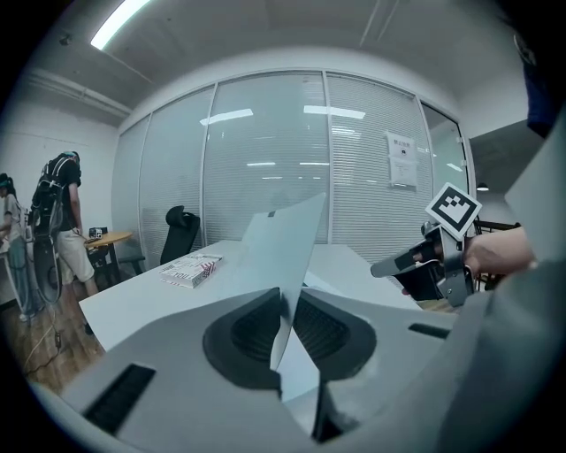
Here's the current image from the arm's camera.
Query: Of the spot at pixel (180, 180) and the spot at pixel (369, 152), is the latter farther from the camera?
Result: No
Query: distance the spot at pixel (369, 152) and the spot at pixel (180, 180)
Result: 66.6 inches
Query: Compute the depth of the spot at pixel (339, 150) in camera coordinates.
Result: 36.6 inches
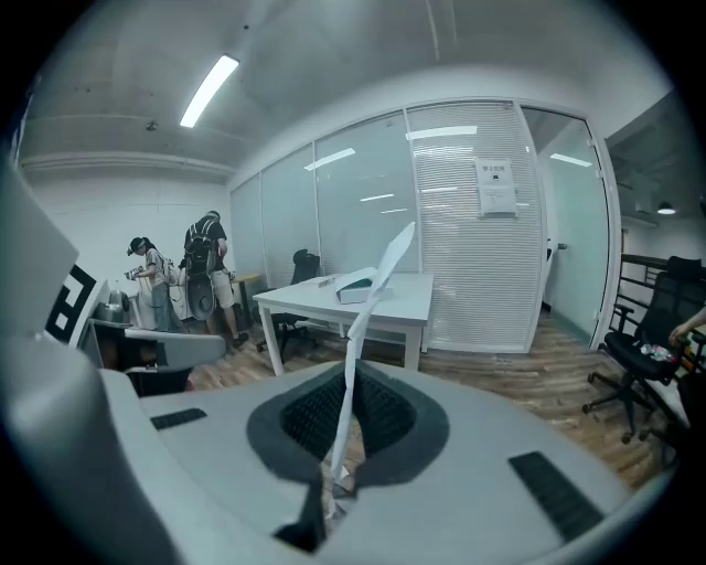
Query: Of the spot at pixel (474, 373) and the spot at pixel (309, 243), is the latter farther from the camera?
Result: Yes
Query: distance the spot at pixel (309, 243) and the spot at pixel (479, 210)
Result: 69.2 inches
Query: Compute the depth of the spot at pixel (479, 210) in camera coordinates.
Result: 43.9 inches
